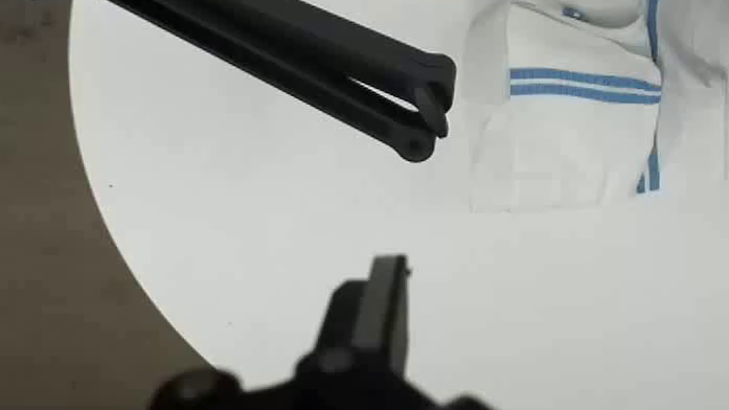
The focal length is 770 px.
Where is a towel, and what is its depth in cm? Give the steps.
Location: (610, 83)
Endpoints: (508, 66), (710, 66)
Span in the image = 710 − 508 = 202 px
Physical span ≈ 18.5 cm
Distance from the camera = focal length × physical span ÷ span in the image = 770 × 18.5 ÷ 202 = 70.5 cm
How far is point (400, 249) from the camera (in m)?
0.819
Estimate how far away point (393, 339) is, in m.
0.128
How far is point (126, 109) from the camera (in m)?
0.757
